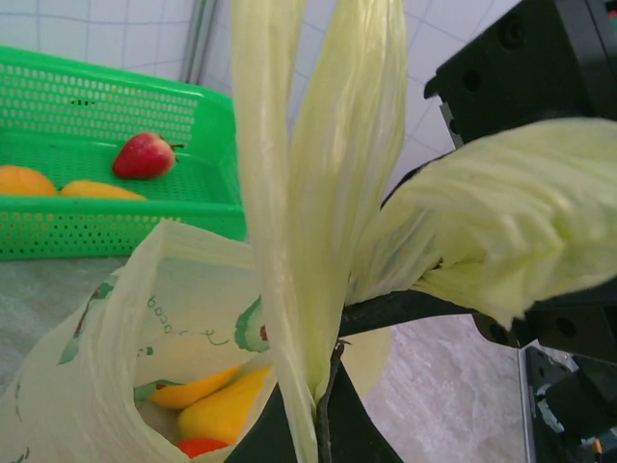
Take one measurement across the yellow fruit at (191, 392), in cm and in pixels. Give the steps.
Real size ≈ 5.4 cm
Endpoints: (155, 403), (228, 382)
Size in the image = √((228 - 155)² + (403 - 382)²) = 76 px
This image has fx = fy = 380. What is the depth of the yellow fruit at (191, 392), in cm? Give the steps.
Distance = focal length · real size / size in the image = 380 · 5.4 / 76 = 27.0 cm
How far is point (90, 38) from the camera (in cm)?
54.0
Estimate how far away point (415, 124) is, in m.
0.667
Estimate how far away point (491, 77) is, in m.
0.101
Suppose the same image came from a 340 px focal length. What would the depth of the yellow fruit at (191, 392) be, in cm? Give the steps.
Distance = focal length · real size / size in the image = 340 · 5.4 / 76 = 24.2 cm
